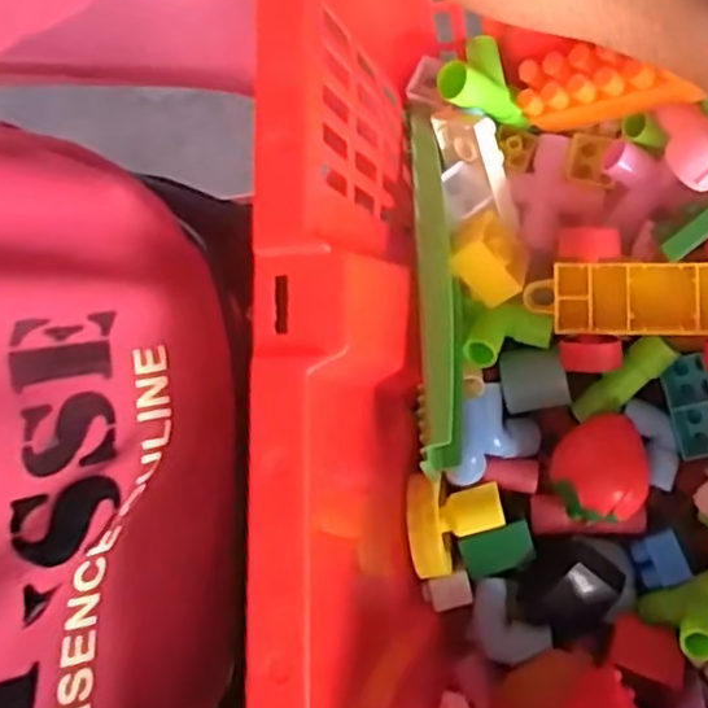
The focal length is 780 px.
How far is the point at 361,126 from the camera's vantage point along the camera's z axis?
11.93 inches

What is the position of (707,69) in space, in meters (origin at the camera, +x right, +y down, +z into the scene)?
(0.106, -0.085, 0.210)

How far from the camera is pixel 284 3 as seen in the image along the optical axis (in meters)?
0.253

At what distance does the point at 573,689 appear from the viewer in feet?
1.096

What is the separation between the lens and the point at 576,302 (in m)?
0.340

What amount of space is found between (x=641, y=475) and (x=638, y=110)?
0.162m

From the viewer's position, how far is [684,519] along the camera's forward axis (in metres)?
0.369

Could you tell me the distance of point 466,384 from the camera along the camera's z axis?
351mm

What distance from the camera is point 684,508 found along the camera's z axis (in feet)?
1.211

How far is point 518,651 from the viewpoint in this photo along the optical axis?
1.174ft

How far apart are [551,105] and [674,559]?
0.704ft

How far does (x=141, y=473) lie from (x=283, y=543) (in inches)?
2.10

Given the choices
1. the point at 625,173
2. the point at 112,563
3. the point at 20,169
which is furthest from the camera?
the point at 625,173

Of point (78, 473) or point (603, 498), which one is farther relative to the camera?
point (603, 498)

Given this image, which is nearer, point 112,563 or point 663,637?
point 112,563

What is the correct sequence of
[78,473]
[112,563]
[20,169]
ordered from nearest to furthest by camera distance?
1. [20,169]
2. [78,473]
3. [112,563]

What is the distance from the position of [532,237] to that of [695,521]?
158 mm

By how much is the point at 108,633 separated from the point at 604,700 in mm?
185

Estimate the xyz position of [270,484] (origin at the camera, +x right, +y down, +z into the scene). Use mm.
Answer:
(-22, 37, 252)

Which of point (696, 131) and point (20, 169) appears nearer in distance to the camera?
point (20, 169)

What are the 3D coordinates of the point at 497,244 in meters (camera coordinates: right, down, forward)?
(0.067, -0.051, 0.354)

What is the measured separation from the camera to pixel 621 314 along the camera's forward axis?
0.334 metres

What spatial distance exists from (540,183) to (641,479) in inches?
5.75
